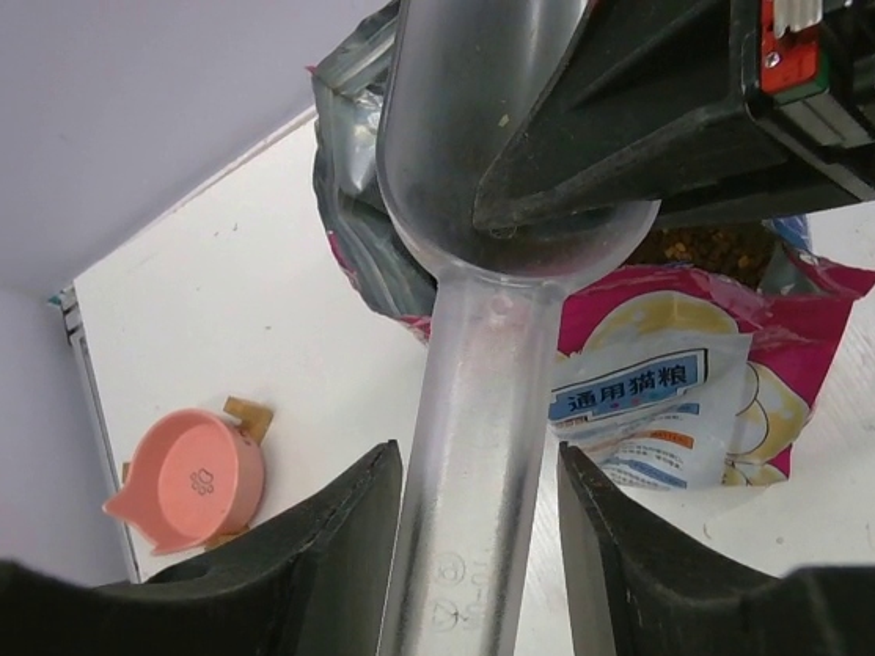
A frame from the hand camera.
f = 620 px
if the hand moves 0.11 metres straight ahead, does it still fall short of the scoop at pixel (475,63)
no
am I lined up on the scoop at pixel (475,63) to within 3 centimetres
no
